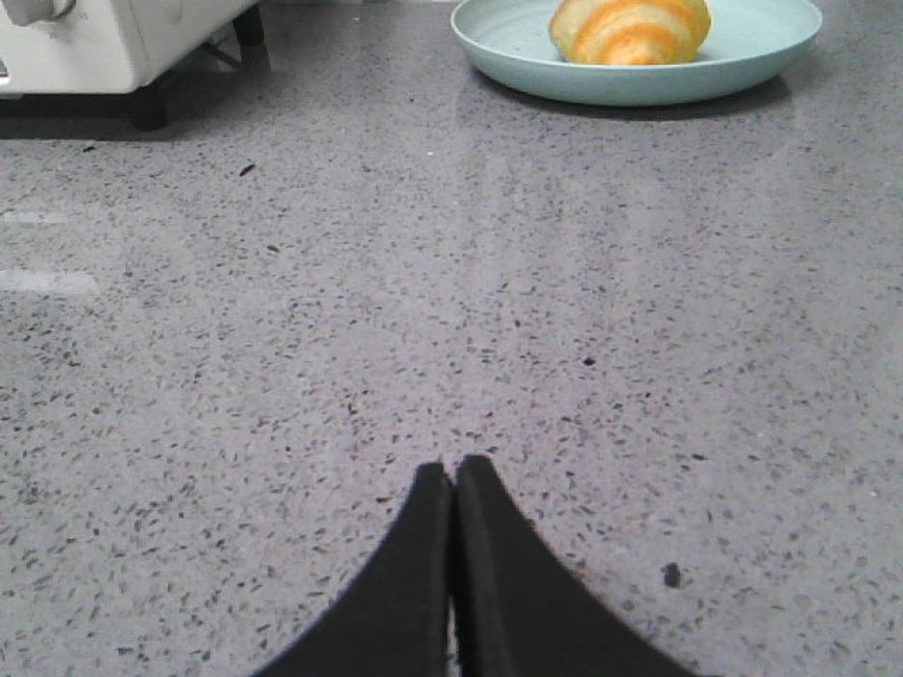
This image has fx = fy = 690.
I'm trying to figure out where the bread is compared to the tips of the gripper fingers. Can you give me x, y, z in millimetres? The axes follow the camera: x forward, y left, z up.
(242, -70, 183)
